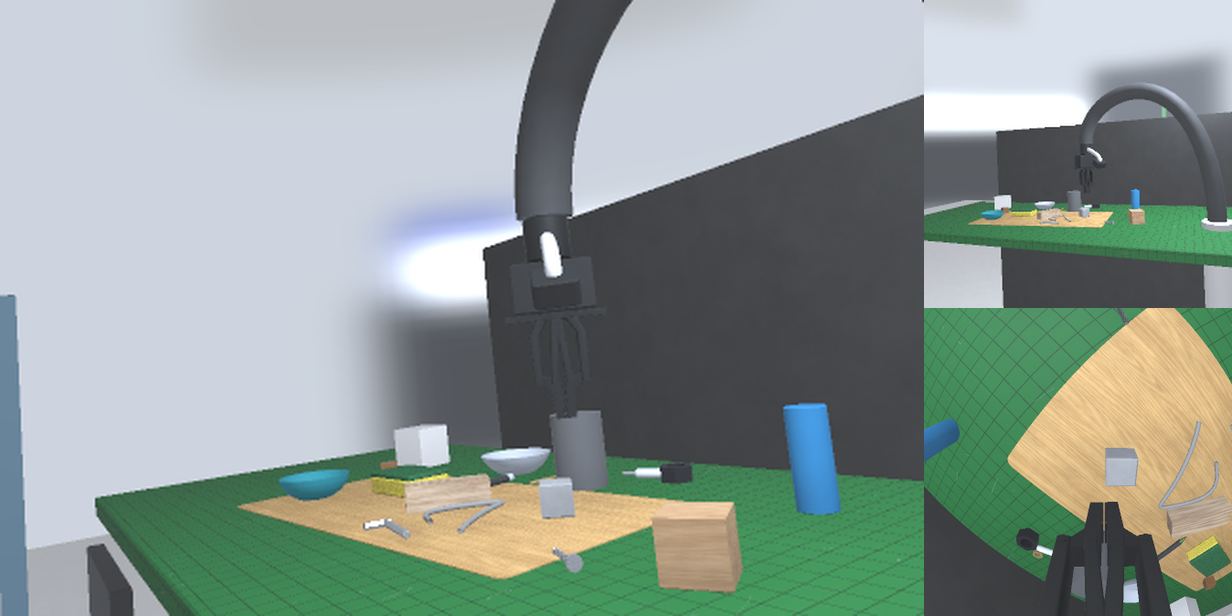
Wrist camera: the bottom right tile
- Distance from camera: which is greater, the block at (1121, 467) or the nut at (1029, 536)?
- the nut
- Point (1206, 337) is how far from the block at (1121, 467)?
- 6.6 inches
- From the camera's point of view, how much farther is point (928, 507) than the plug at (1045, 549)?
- 4.8 inches
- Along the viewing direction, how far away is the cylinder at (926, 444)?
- 6.2 inches
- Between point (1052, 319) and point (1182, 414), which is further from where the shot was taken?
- point (1182, 414)
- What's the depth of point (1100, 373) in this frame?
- 6.7 inches
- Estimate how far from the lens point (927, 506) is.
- 15.7 inches
